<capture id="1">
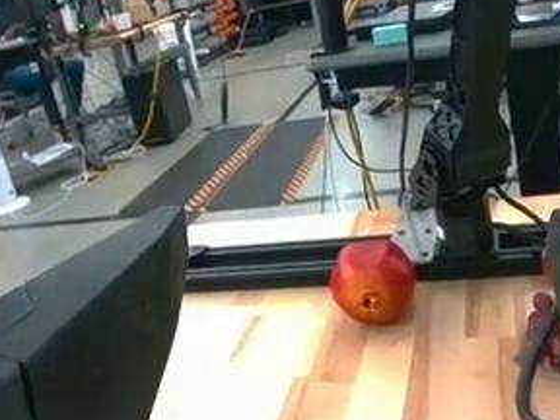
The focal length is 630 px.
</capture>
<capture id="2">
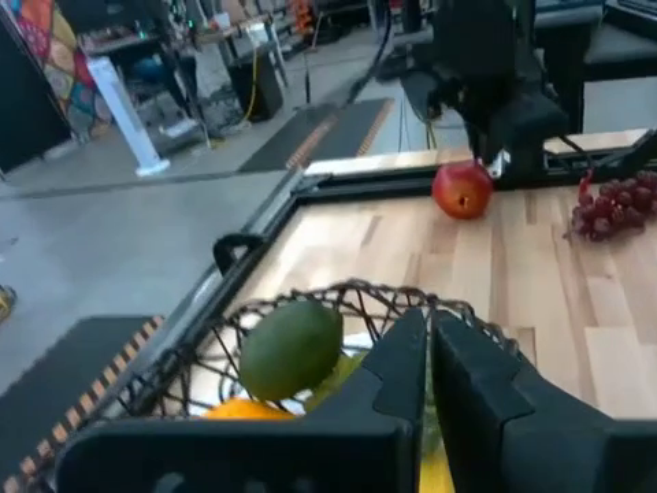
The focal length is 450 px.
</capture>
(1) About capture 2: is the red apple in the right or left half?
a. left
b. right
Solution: b
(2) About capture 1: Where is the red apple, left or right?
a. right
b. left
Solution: a
